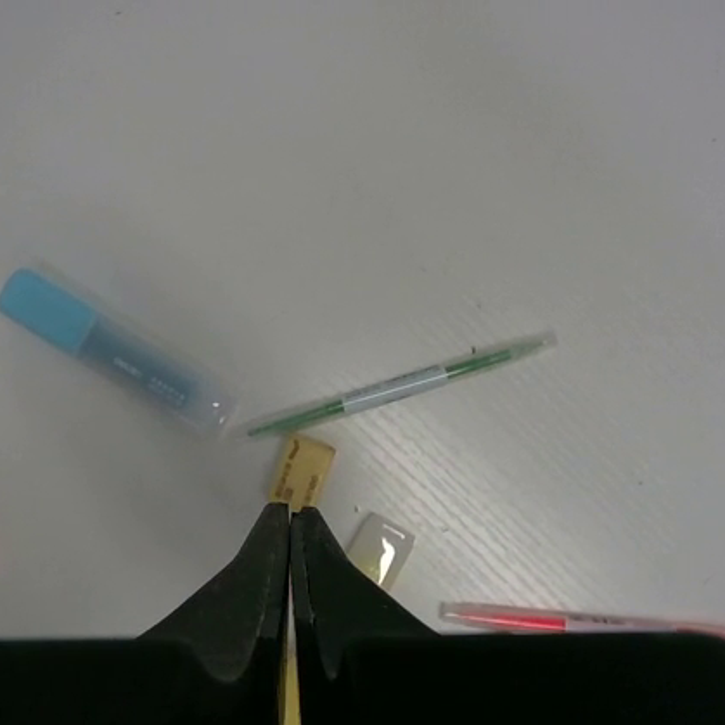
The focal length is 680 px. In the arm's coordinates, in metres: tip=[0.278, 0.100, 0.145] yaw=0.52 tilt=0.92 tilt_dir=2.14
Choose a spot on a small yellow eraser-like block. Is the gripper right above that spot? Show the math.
Small yellow eraser-like block: at (307, 457)
Spot straight below the gripper: (315, 495)
Error right in the image: about -0.004 m
Error up in the image: about 0.016 m
Image right, in the arm's axes = (cos(yaw), sin(yaw)) = (cos(0.52), sin(0.52)) = (0.868, 0.497)
Image up, in the arm's axes = (-sin(yaw), cos(yaw)) = (-0.497, 0.868)
Move = error right * image right + error up * image up = -0.004 * (0.868, 0.497) + 0.016 * (-0.497, 0.868) = (-0.011, 0.012) m
Goal = tip + move = (0.278, 0.100) + (-0.011, 0.012) = (0.267, 0.112) m
Length of the move = sqrt((-0.011)^2 + 0.012^2) = 0.016 m
Lined up (within 0.02 m)? 0.016 < 0.02, so yes
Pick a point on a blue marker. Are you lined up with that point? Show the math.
Blue marker: at (33, 301)
Spot straight below the gripper: (315, 495)
Error right in the image: about -0.126 m
Error up in the image: about 0.087 m
Image right, in the arm's axes = (cos(yaw), sin(yaw)) = (cos(0.52), sin(0.52)) = (0.868, 0.497)
Image up, in the arm's axes = (-sin(yaw), cos(yaw)) = (-0.497, 0.868)
Move = error right * image right + error up * image up = -0.126 * (0.868, 0.497) + 0.087 * (-0.497, 0.868) = (-0.153, 0.013) m
Goal = tip + move = (0.278, 0.100) + (-0.153, 0.013) = (0.125, 0.113) m
Length of the move = sqrt((-0.153)^2 + 0.013^2) = 0.154 m
Lined up (within 0.02 m)? 0.154 >= 0.02, so no
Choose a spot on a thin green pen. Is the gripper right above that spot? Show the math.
Thin green pen: at (436, 376)
Spot straight below the gripper: (315, 495)
Error right in the image: about 0.055 m
Error up in the image: about 0.052 m
Image right, in the arm's axes = (cos(yaw), sin(yaw)) = (cos(0.52), sin(0.52)) = (0.868, 0.497)
Image up, in the arm's axes = (-sin(yaw), cos(yaw)) = (-0.497, 0.868)
Move = error right * image right + error up * image up = 0.055 * (0.868, 0.497) + 0.052 * (-0.497, 0.868) = (0.022, 0.072) m
Goal = tip + move = (0.278, 0.100) + (0.022, 0.072) = (0.300, 0.172) m
Length of the move = sqrt(0.022^2 + 0.072^2) = 0.075 m
Lined up (within 0.02 m)? 0.075 >= 0.02, so no
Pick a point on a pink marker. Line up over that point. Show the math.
Pink marker: at (480, 615)
Spot straight below the gripper: (315, 495)
Error right in the image: about 0.072 m
Error up in the image: about -0.055 m
Image right, in the arm's axes = (cos(yaw), sin(yaw)) = (cos(0.52), sin(0.52)) = (0.868, 0.497)
Image up, in the arm's axes = (-sin(yaw), cos(yaw)) = (-0.497, 0.868)
Move = error right * image right + error up * image up = 0.072 * (0.868, 0.497) + (-0.055) * (-0.497, 0.868) = (0.090, -0.012) m
Goal = tip + move = (0.278, 0.100) + (0.090, -0.012) = (0.368, 0.088) m
Length of the move = sqrt(0.090^2 + (-0.012)^2) = 0.091 m
Lined up before the move (within 0.02 m)? 0.091 >= 0.02, so no
